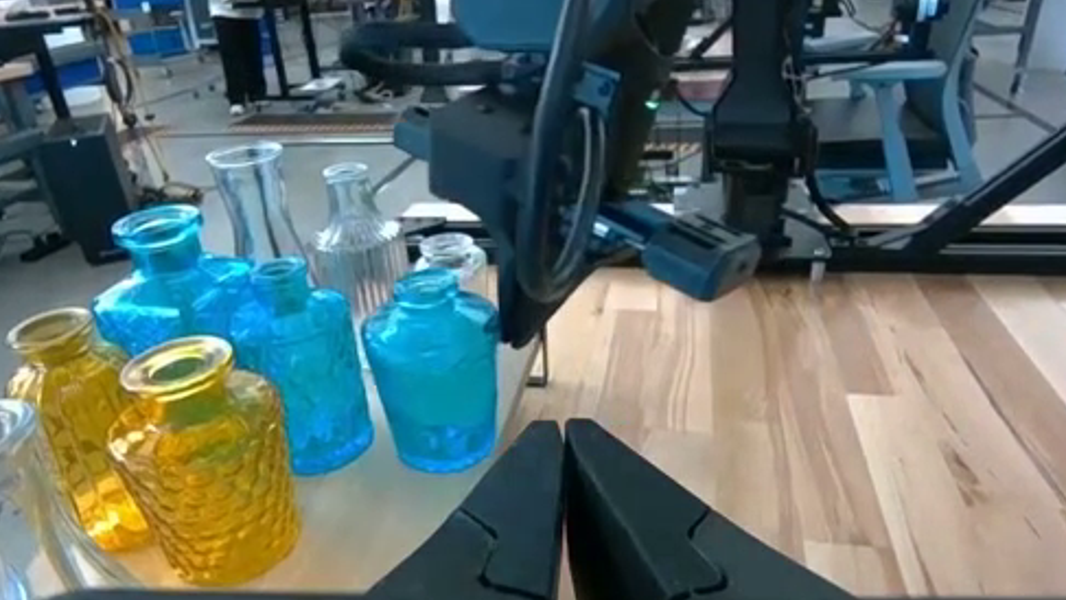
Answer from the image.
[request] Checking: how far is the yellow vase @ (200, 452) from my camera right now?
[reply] 0.291m
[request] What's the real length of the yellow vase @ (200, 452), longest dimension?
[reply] 0.111m
